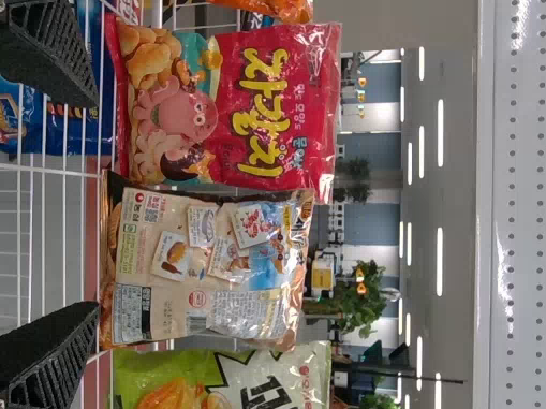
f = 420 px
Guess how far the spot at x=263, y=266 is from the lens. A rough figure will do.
I'd say 0.40m.

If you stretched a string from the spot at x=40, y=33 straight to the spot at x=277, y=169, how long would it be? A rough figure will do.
approx 0.30m

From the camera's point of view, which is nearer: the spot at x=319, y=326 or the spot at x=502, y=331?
The spot at x=502, y=331 is in front.

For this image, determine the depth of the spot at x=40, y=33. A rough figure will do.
The depth is 0.12m.

